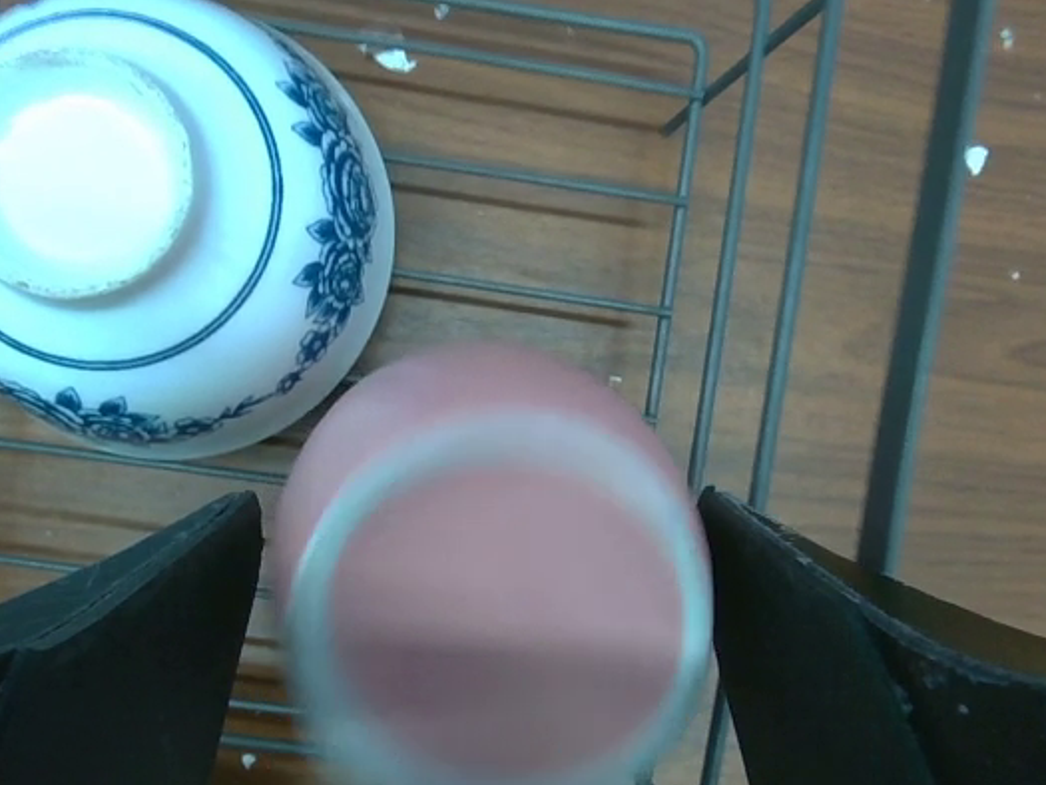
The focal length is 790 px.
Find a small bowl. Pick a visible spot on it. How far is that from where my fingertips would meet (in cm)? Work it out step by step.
Where the fingertips would meet: pixel (474, 509), depth ≈ 14.9 cm
Small bowl: pixel (144, 212), depth ≈ 15.1 cm
Ahead = object depth - fingertip depth = 15.1 - 14.9 = 0.2 cm
Right of the fingertips ≈ -6.4 cm
Down from the fingertips ≈ -5.7 cm
Distance = sqrt(ahead^2 + right^2 + down^2) = sqrt(0.2^2 + (-6.4)^2 + (-5.7)^2) = 8.6 cm
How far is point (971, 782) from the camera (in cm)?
6.6
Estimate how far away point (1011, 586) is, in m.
0.248
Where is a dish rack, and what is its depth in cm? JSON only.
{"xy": [959, 112], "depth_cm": 24.4}
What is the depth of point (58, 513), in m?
0.228
